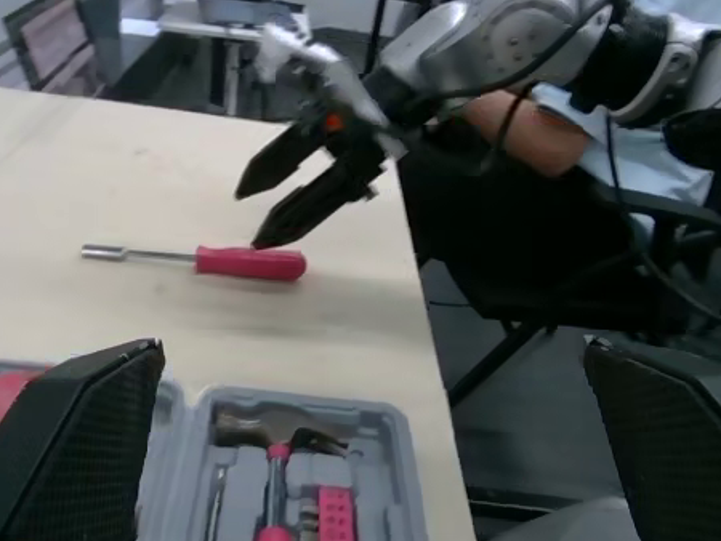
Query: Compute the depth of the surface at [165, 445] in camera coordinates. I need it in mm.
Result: about 315 mm
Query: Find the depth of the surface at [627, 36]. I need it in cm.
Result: about 38.9 cm
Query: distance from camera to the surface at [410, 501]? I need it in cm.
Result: about 31.1 cm
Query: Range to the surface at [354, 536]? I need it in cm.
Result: about 29.1 cm
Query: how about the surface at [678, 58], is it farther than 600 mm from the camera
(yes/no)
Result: no
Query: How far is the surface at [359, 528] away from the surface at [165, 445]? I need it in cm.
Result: about 10.8 cm
